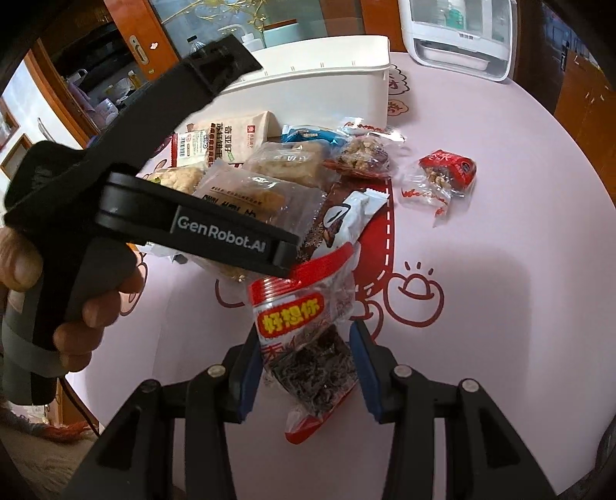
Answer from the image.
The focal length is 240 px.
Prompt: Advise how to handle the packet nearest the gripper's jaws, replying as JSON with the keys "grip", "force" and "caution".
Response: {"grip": "pinch the packet across its middle or by a sealed edge", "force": "gentle", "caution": "avoid crushing the contents or tearing the thin plastic"}

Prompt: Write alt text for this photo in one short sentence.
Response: A hand-held black gripper reaches for a snack packet on a pale table scattered with other wrapped snacks.

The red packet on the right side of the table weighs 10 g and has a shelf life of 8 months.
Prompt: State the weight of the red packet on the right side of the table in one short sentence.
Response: The red packet weighs 10 g.

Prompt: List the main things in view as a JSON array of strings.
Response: ["black hand-held gripper", "hand", "packaged snacks", "white bin", "white container with a clear front", "light pinkish table with red drawings"]

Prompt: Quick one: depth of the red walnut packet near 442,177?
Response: 152 mm

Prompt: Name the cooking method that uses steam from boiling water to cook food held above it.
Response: Steaming

